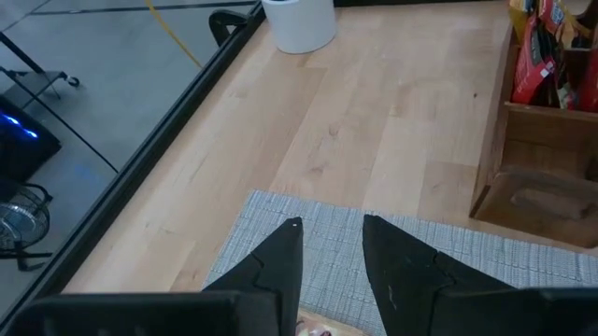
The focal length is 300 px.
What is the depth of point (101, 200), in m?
0.322
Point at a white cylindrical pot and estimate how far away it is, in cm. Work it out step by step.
Position in the image: (302, 19)
Edge pixels: (270, 27), (335, 27)
Size in the image = 335 − 270 = 65 px
Actual size ≈ 9.1 cm
Distance = focal length × actual size ÷ size in the image = 300 × 9.1 ÷ 65 = 42.0 cm
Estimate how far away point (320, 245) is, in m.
0.255
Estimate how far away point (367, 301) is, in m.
0.219
